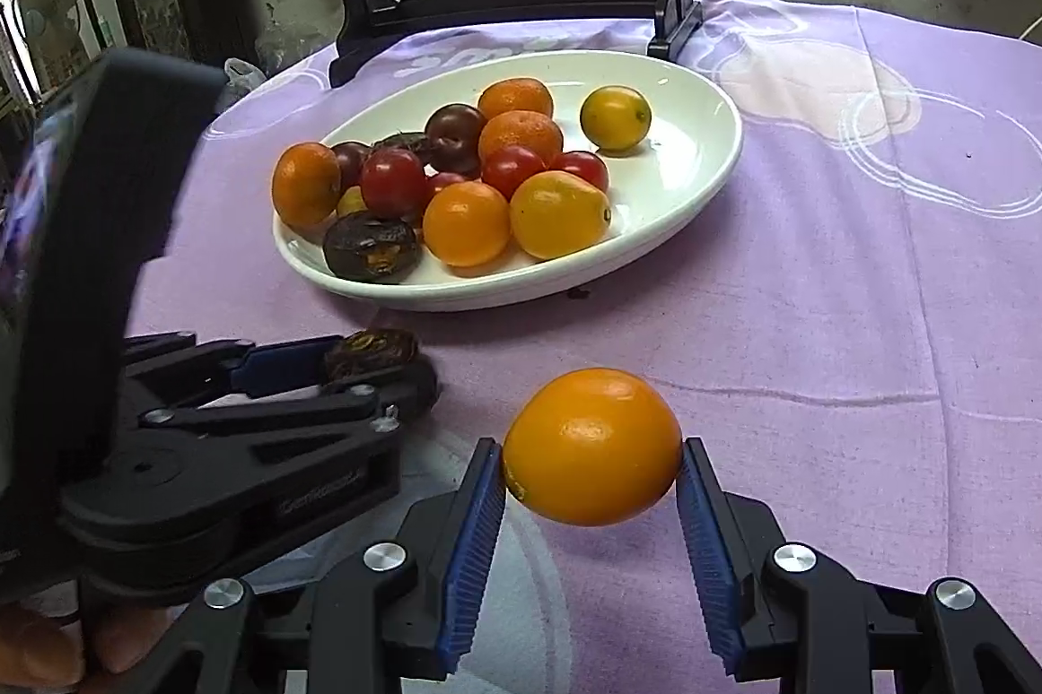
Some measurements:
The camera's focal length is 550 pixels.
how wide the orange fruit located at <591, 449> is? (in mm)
Somewhere near 36 millimeters.
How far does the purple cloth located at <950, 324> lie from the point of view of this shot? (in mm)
Close to 196 millimeters.
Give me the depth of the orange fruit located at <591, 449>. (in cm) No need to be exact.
It's about 11 centimeters away.
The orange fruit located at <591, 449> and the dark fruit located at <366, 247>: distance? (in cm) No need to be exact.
That's roughly 16 centimeters.
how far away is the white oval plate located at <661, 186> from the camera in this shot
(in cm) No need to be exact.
Looks like 27 centimeters.
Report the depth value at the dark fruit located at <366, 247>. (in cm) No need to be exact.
About 22 centimeters from the camera.
